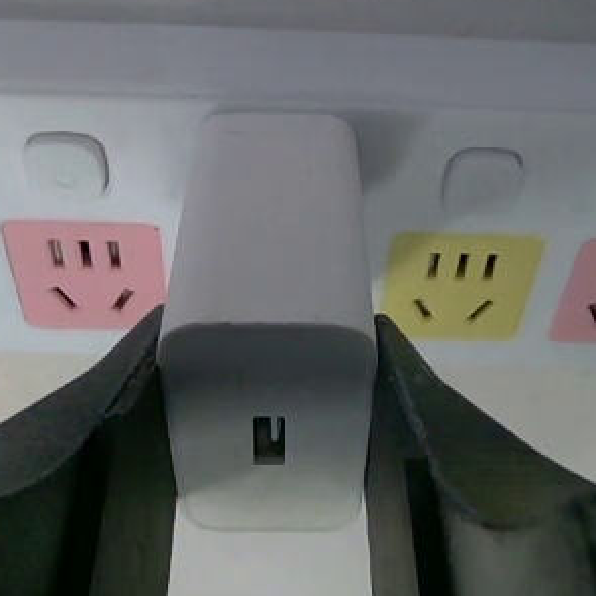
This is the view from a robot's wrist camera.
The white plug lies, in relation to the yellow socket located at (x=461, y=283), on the left side of it in the image.
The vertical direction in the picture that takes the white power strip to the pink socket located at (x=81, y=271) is down.
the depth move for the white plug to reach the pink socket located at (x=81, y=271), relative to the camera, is farther
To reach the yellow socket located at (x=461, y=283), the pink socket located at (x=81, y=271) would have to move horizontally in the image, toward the right.
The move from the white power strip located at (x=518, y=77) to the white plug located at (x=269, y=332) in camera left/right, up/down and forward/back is 4.6 cm to the left, 4.4 cm down and 4.5 cm back.
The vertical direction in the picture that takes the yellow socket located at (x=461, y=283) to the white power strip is up.
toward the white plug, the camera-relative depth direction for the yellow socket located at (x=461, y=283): closer
